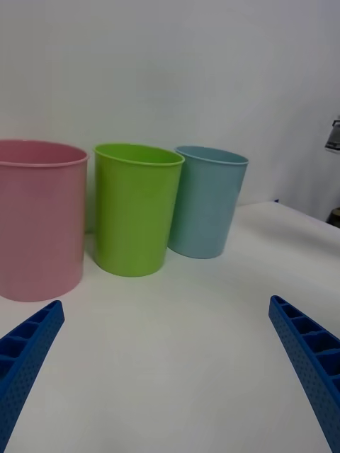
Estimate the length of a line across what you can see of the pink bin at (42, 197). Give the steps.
Physical size ≈ 25.7 cm
Edge pixels: (44, 141), (44, 299)
Size in the image = 299 - 141 = 158 px
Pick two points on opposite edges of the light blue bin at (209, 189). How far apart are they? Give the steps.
Physical size ≈ 25.9 cm
Edge pixels: (198, 258), (213, 148)
Size in the image = sqrt((213 - 198)^2 + (258 - 148)^2) = 111 px
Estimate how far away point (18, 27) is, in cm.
41.0
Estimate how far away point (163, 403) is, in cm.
30.9
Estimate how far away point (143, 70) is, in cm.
54.4
